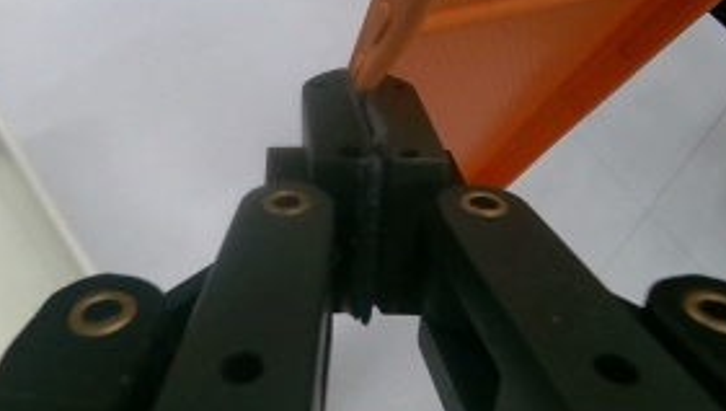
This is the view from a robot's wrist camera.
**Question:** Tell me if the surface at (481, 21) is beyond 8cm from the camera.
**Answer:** yes

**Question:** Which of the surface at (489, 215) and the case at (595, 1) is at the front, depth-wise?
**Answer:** The surface at (489, 215) is closer to the camera.

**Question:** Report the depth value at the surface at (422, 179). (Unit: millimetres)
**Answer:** 88mm from the camera.

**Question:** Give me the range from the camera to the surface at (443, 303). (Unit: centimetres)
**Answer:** 8.7cm.

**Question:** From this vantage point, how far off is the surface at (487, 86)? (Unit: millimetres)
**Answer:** I'd say 156mm.

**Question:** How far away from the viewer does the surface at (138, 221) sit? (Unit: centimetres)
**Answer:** Around 26.3cm.

